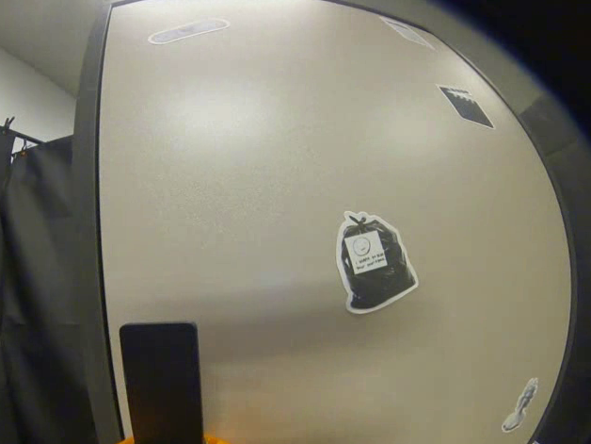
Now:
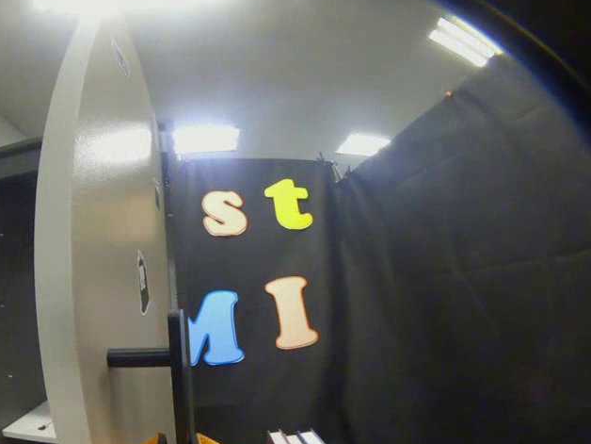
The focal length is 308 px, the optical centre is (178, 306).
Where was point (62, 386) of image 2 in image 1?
moved
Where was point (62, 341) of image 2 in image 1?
moved
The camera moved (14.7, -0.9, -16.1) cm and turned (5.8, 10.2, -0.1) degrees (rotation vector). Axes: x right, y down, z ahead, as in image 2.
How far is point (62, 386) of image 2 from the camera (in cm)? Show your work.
In image 1: it moved, so can't triangulate
Depth ≈ 10.8 cm
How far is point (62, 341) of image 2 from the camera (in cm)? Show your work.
In image 1: it moved, so can't triangulate
Depth ≈ 10.8 cm
